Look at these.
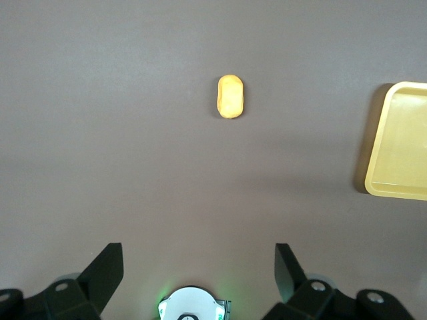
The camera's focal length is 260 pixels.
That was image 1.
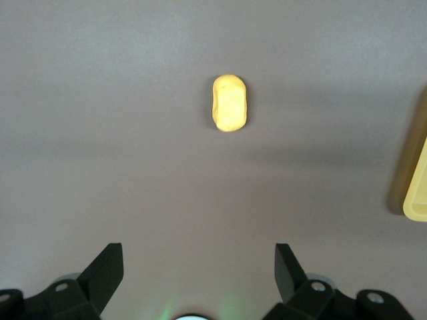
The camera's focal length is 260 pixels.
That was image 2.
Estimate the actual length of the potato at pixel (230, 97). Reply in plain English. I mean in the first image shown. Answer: It comes to about 9.3 centimeters.
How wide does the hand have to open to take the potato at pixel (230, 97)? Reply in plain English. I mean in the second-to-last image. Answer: I'd estimate 5.9 centimeters.
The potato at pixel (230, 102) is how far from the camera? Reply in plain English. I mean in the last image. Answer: Maybe 40.9 centimeters.
